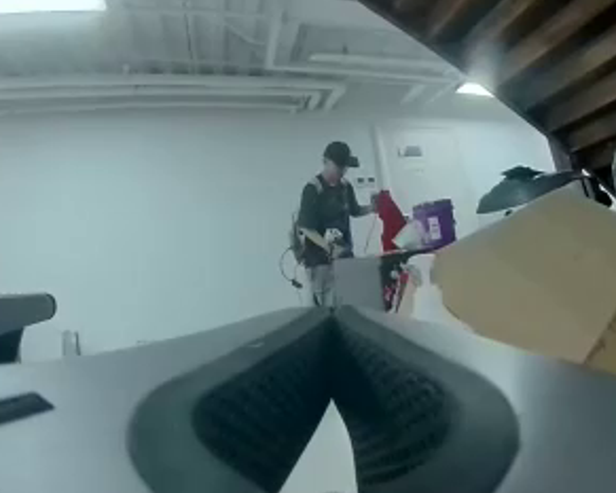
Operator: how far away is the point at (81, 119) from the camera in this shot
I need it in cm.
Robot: That's 256.7 cm.
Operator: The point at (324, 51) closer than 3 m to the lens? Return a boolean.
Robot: True
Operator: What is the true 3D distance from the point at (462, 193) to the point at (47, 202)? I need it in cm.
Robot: I'd say 414.0 cm.
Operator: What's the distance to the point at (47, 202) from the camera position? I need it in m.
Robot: Close to 2.512 m.
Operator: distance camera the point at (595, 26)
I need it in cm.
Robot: Close to 106.4 cm.
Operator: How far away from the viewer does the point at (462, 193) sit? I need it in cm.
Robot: 327.4 cm from the camera.
